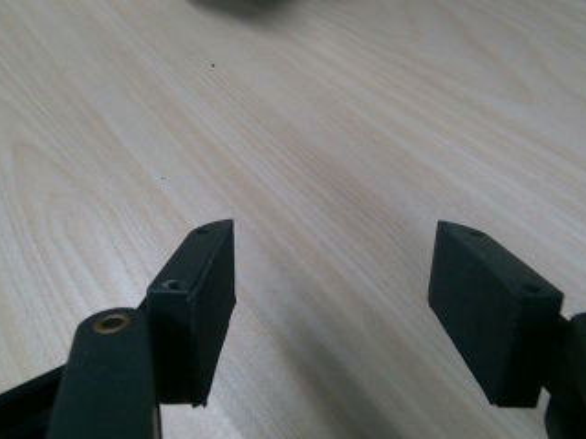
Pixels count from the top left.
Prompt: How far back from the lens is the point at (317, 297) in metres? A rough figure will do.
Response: 0.13 meters

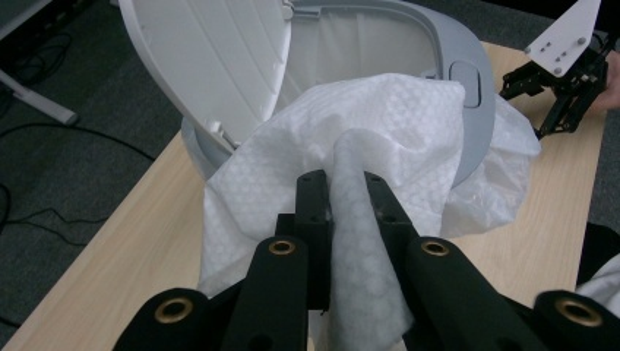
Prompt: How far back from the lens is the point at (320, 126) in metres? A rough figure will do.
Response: 0.15 meters

